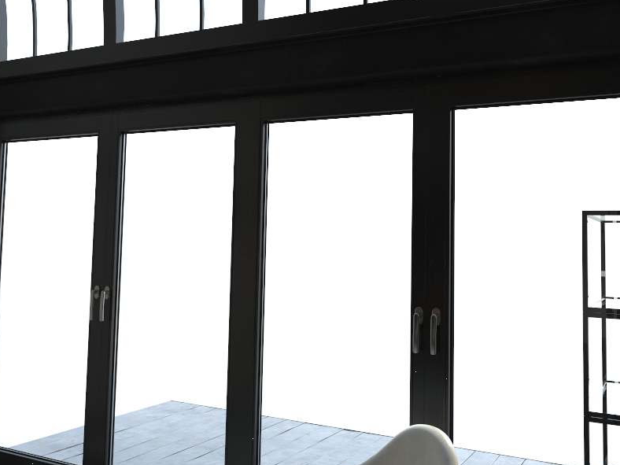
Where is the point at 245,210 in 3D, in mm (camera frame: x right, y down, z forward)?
(-346, -118, 3695)

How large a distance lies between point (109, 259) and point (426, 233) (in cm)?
195

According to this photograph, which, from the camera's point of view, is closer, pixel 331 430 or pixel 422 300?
pixel 422 300

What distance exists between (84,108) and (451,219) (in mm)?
2394

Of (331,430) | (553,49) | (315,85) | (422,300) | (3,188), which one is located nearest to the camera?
(553,49)

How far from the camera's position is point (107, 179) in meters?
4.16

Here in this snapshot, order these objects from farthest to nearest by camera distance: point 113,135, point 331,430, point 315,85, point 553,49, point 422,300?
point 331,430
point 113,135
point 315,85
point 422,300
point 553,49

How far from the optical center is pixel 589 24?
9.47ft

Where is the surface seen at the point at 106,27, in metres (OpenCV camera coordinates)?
(-1.25, -1.26, 4.17)

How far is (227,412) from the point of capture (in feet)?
12.2

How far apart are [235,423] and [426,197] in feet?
5.07

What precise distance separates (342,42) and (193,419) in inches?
162

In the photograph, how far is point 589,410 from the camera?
2.02 metres

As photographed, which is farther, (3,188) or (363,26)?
(3,188)

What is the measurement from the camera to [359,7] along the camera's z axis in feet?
11.2

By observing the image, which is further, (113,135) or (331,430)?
(331,430)

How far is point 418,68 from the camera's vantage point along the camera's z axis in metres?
3.16

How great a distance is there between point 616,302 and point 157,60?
278 centimetres

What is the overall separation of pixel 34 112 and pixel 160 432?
115 inches

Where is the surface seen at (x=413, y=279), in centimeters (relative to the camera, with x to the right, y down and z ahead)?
(48, 22, 326)

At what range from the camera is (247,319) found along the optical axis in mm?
3669

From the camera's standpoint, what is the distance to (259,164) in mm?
3662

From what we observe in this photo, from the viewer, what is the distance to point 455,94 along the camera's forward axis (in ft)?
10.4
